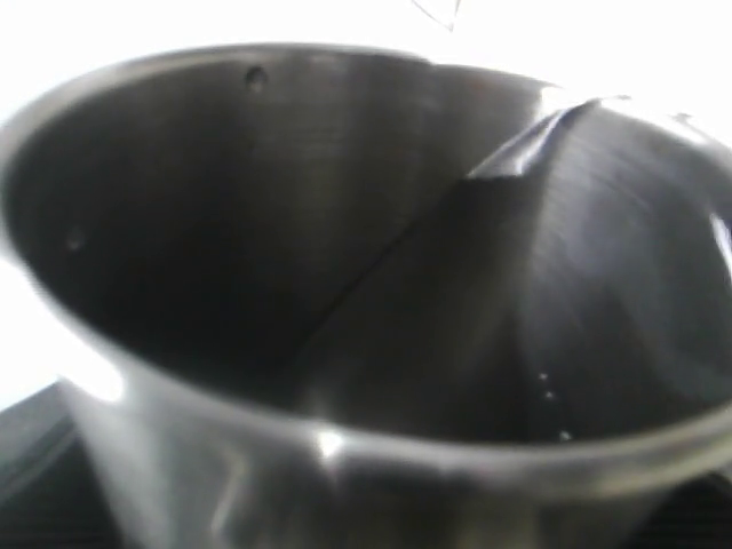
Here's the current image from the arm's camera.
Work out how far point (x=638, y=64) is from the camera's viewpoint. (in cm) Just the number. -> 41.6
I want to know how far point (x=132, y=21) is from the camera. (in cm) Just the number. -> 48.8
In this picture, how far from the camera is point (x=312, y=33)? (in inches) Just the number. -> 23.7
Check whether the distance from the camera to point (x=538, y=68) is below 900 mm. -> yes
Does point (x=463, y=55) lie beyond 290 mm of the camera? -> yes
